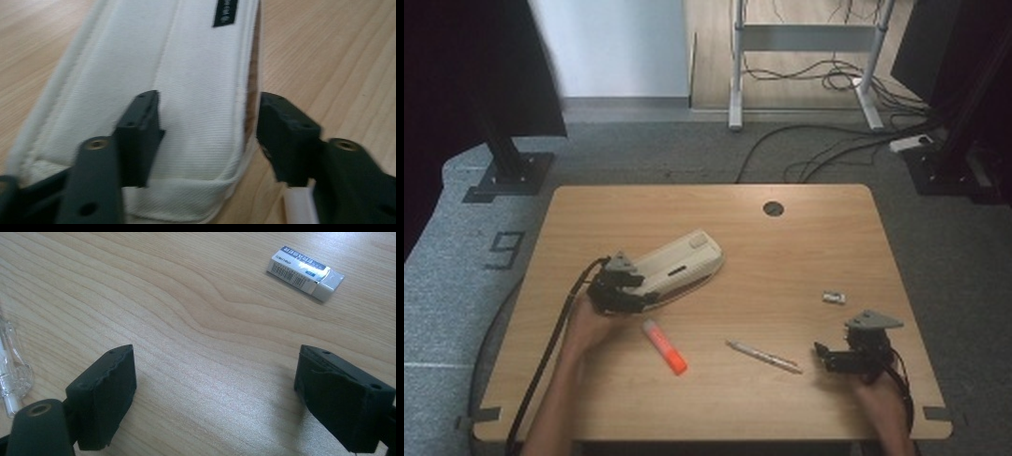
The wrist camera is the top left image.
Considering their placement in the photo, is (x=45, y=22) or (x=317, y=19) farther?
(x=317, y=19)

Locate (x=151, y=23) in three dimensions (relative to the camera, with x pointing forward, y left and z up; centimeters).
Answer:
(15.9, 3.6, 6.7)

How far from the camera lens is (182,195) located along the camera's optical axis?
9.5 centimetres

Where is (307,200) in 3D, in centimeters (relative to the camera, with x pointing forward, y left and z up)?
(10.0, -5.2, -4.2)

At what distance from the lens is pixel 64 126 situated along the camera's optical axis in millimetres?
111

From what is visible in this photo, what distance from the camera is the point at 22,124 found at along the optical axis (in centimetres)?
12.1

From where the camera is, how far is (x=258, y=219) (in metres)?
0.11

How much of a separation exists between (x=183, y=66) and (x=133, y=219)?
3.56 inches

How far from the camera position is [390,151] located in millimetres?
135

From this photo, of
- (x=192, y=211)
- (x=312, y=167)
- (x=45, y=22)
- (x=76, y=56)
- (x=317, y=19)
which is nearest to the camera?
(x=312, y=167)

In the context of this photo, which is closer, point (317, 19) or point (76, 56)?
point (76, 56)

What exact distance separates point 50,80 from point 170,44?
0.08m

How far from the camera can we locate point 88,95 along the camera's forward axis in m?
0.12

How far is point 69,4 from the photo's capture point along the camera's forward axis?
0.17 m

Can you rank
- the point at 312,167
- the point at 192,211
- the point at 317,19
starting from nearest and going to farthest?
the point at 312,167 → the point at 192,211 → the point at 317,19

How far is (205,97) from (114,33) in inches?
3.37

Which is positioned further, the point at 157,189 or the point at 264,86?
the point at 264,86

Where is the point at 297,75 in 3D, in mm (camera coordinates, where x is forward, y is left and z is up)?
(156, -73, 27)

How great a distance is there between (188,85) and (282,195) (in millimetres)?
81

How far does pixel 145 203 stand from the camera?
9.7 centimetres

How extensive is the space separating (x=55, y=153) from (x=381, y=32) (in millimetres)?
257

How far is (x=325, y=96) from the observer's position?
0.15 metres

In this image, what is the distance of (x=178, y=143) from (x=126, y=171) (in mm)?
35
